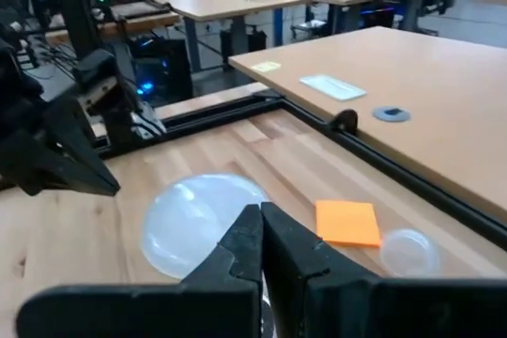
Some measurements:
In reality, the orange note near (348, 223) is 7.8 cm wide.
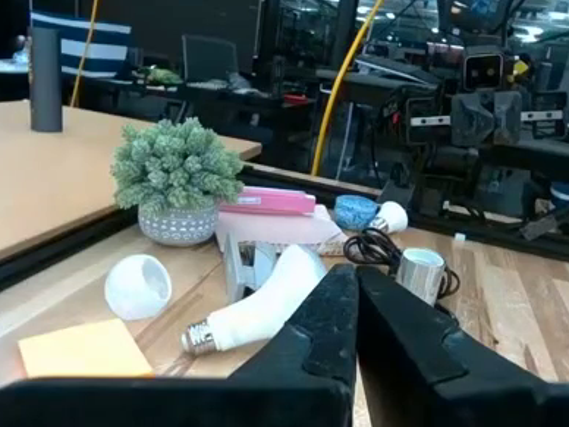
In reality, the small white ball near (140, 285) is 6.0 cm wide.
